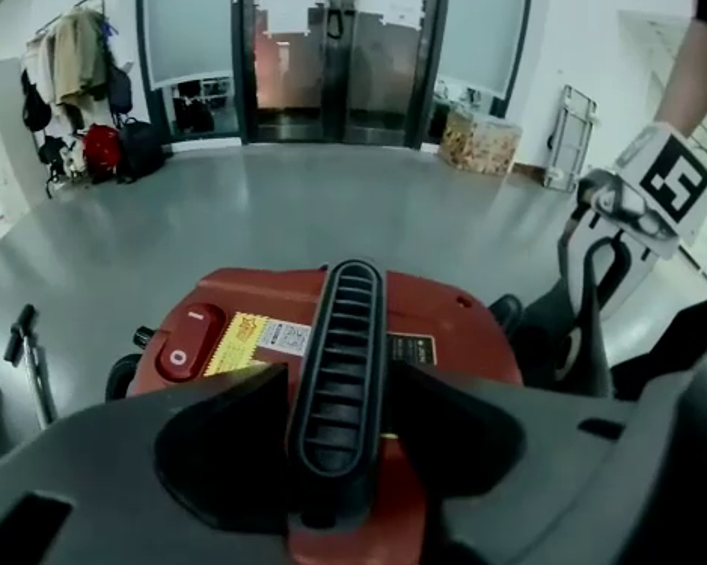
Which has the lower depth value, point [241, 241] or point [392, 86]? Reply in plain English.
When point [241, 241] and point [392, 86] are compared by distance to the camera, the closer is point [241, 241].
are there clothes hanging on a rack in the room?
yes, some clothes are hanging on a rack at the back left.
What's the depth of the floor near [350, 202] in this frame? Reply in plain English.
The photo places the floor near [350, 202] at a depth of 1.2 meters.
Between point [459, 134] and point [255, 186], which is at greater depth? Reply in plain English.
Looking at point [459, 134] and point [255, 186], the one further back is point [459, 134].
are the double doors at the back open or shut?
the double doors are shut.
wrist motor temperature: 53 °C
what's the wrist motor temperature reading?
53 °C
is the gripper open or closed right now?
looks closed
